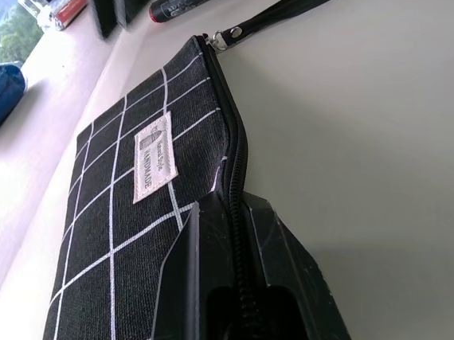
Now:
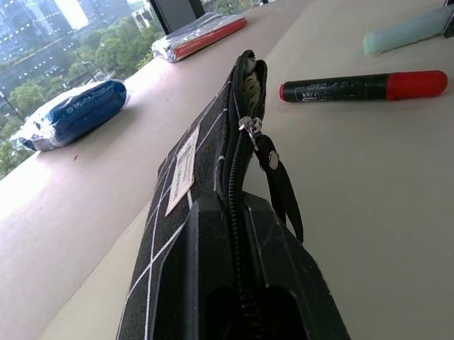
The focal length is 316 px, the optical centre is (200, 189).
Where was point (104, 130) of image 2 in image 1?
[13, 117]
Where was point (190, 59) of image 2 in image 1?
[78, 19]
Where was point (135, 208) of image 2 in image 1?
[49, 166]
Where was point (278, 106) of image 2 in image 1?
[155, 30]
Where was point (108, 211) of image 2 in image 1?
[28, 179]
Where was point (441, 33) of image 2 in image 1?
out of view
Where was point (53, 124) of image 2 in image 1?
out of view
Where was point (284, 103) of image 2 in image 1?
[159, 24]
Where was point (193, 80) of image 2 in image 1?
[82, 39]
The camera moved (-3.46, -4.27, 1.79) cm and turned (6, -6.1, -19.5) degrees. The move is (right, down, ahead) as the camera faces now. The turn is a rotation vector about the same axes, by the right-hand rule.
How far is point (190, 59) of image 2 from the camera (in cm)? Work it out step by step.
In image 1: (78, 19)
Lens distortion: small
Without the rotation = (78, 19) rotated by (-6, 6.1, 19.5) degrees = (173, 40)
Parallax in y = 40 − 59 = -19 px
Pixels from centre = 40 − 189 = -149 px
Depth = (focal length × move down − pixels from centre × move ahead) / parallax = (316 × (-4.27) − (-149) × 1.79) / (-19) = (-1349.32 − (-266.71)) / (-19) = -1082.61 / (-19) = 57.0 cm
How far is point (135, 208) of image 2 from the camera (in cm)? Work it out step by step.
In image 1: (49, 166)
Lens distortion: small
Without the rotation = (49, 166) rotated by (-6, 6.1, 19.5) degrees = (99, 158)
Parallax in y = 158 − 208 = -50 px
Pixels from centre = 158 − 189 = -31 px
Depth = (focal length × move down − pixels from centre × move ahead) / parallax = (316 × (-4.27) − (-31) × 1.79) / (-50) = (-1349.32 − (-55.49)) / (-50) = -1293.83 / (-50) = 25.9 cm
